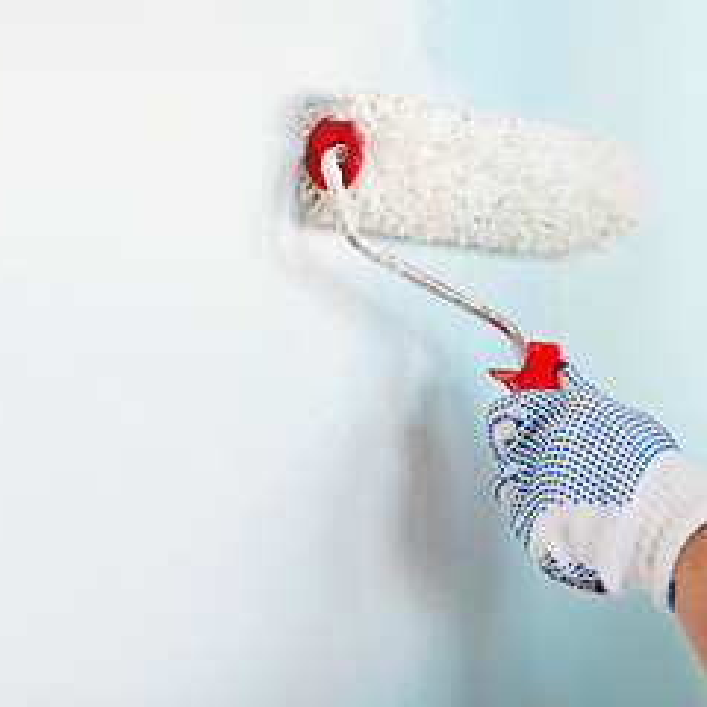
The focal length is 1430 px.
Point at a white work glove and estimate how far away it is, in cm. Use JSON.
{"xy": [596, 487], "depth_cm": 76.9}
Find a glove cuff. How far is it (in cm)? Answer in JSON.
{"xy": [673, 516], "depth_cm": 75.2}
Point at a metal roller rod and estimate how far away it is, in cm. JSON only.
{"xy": [405, 266], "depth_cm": 82.0}
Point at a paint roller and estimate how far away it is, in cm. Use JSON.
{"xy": [463, 192], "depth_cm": 84.2}
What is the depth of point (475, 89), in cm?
90.4
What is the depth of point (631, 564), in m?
0.767
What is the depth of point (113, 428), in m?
0.801
